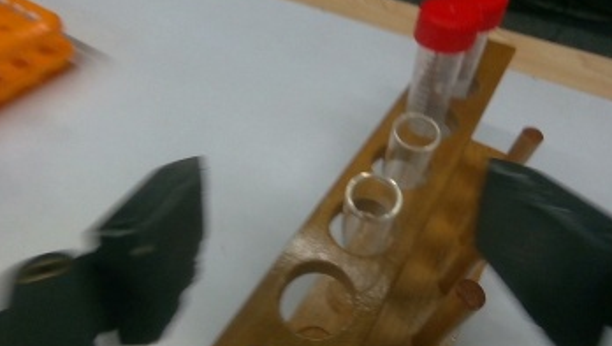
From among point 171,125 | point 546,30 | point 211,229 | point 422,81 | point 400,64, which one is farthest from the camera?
point 546,30

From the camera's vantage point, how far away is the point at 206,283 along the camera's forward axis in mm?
204

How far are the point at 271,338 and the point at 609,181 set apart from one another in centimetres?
25.0

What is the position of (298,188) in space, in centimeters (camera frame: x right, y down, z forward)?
(-0.5, 1.0, 24.2)

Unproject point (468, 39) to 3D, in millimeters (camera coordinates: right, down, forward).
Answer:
(54, -44, 125)

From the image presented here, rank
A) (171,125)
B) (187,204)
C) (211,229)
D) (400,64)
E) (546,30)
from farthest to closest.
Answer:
(546,30), (400,64), (171,125), (211,229), (187,204)

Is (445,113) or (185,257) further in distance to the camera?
(445,113)

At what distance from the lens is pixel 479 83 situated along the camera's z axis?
174mm

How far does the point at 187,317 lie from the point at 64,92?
0.22m

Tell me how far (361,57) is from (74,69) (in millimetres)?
247

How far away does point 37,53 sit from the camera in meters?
0.29

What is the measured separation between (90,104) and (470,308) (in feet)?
0.96

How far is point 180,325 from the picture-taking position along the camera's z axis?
0.19 metres

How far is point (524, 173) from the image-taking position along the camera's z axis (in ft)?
0.26

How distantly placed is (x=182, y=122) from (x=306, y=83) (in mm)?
102

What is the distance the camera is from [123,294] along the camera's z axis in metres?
0.07

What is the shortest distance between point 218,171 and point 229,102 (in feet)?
0.22

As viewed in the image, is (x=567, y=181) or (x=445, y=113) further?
(x=567, y=181)

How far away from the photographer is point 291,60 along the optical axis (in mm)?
326

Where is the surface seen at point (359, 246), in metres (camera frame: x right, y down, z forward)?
(0.016, 0.022, 0.117)

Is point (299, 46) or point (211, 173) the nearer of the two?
point (211, 173)

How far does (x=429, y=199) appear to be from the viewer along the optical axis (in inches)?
5.31

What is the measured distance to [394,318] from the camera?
0.18 m
